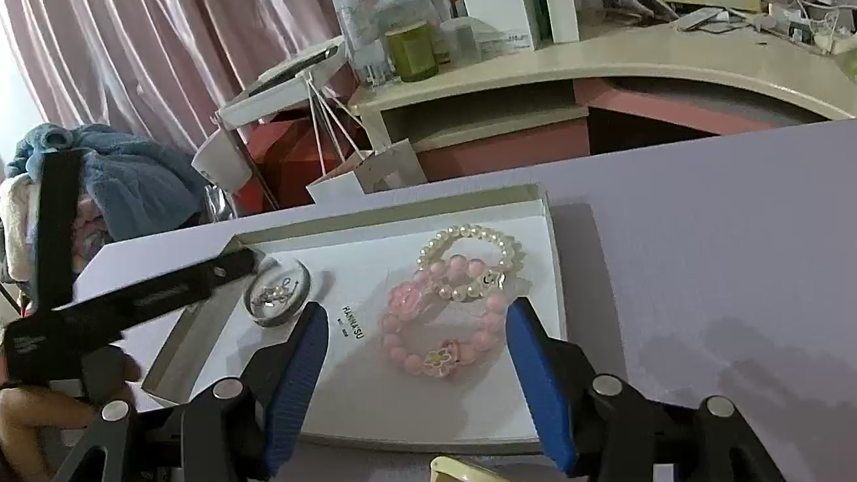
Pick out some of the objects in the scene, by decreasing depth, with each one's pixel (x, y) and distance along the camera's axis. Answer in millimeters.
1. blue cloth: [140, 186]; 941 mm
2. green glass candle: [409, 48]; 654 mm
3. silver bangle: [278, 291]; 323 mm
4. white pearl bracelet: [460, 279]; 263 mm
5. white box: [361, 398]; 220 mm

